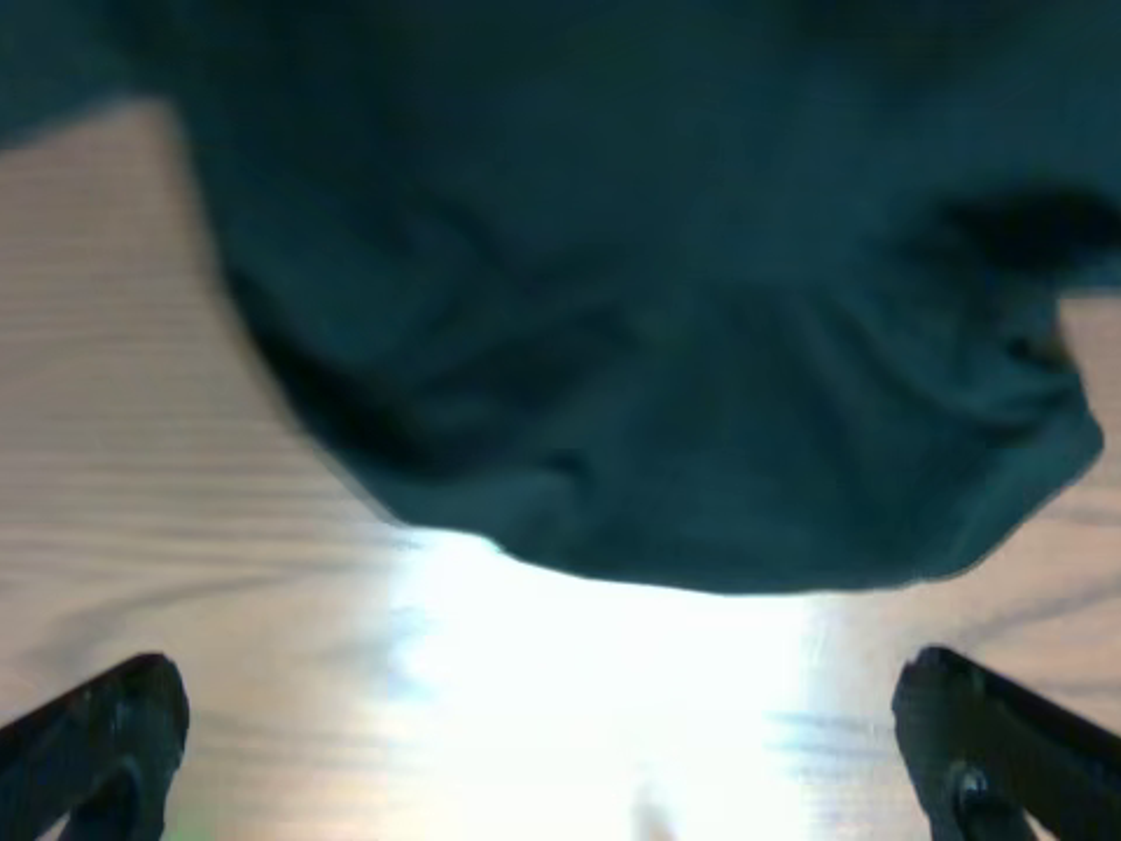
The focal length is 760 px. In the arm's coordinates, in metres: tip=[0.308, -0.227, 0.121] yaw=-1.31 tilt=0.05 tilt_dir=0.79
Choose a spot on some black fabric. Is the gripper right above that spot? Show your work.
Black fabric: pixel (659, 246)
Spot straight below the gripper: (553, 360)
Offset right in the image ≈ 0.028 m
Offset up in the image ≈ 0.032 m
Image right, in the arm's axes = (cos(yaw), sin(yaw)) = (cos(-1.31), sin(-1.31)) = (0.258, -0.966)
Image up, in the arm's axes = (-sin(yaw), cos(yaw)) = (0.966, 0.258)
Move = offset right × image right + offset up × image up = 0.028 × (0.258, -0.966) + 0.032 × (0.966, 0.258) = (0.038, -0.019) m
Target = tip + move = (0.308, -0.227) + (0.038, -0.019) = (0.346, -0.246) m
Length of the move = √(0.038² + (-0.019)²) = 0.042 m
Lined up (within 0.02 m)? 0.042 ≥ 0.02, so no
